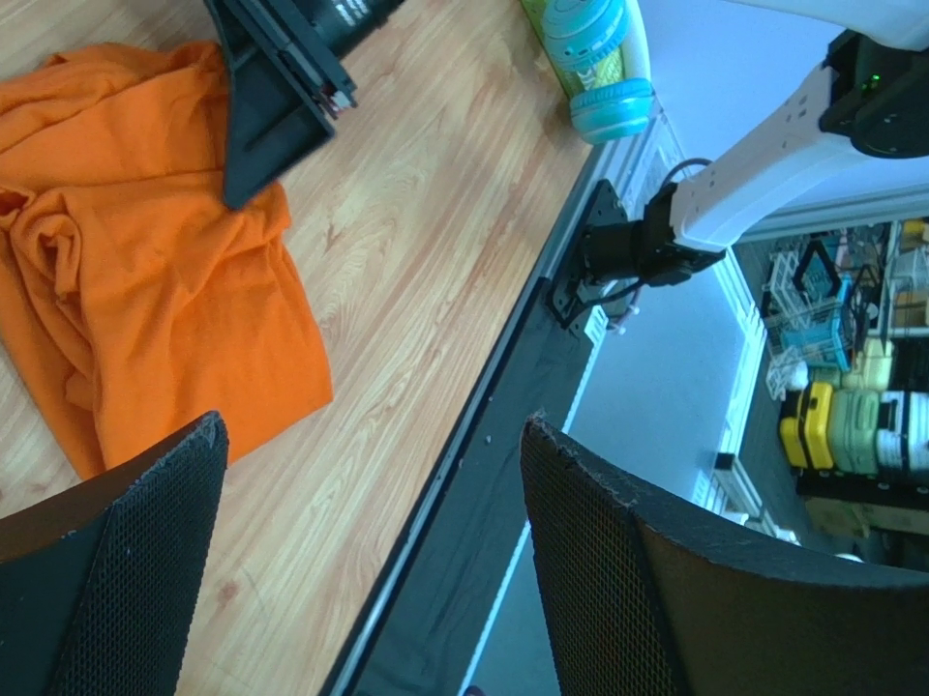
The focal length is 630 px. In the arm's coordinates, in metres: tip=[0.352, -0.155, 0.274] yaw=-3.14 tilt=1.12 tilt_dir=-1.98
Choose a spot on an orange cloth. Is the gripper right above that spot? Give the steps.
Orange cloth: at (135, 281)
Going straight down, the gripper lands at: (77, 416)
Offset right in the picture: about 0.019 m
Offset up in the picture: about 0.074 m
Picture right, in the arm's axes = (cos(yaw), sin(yaw)) = (cos(-3.14), sin(-3.14)) = (-1.000, -0.002)
Picture up, in the arm's axes = (-sin(yaw), cos(yaw)) = (0.002, -1.000)
Move = offset right * picture right + offset up * picture up = 0.019 * (-1.000, -0.002) + 0.074 * (0.002, -1.000) = (-0.019, -0.074) m
Goal = tip + move = (0.352, -0.155) + (-0.019, -0.074) = (0.333, -0.229) m
Length of the move = sqrt((-0.019)^2 + (-0.074)^2) = 0.076 m
Lined up (within 0.02 m)? 0.076 >= 0.02, so no
